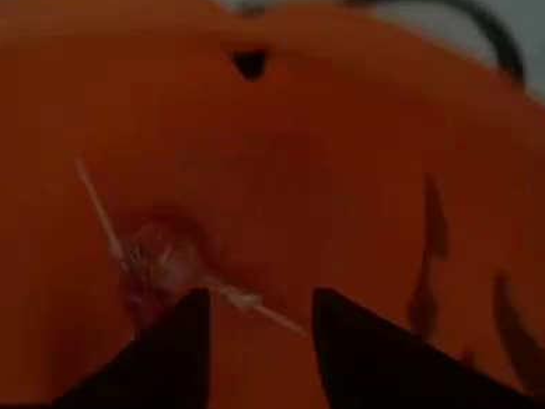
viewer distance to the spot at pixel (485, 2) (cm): 18.1
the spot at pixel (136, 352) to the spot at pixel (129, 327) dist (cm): 14.3
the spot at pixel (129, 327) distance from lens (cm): 19.8
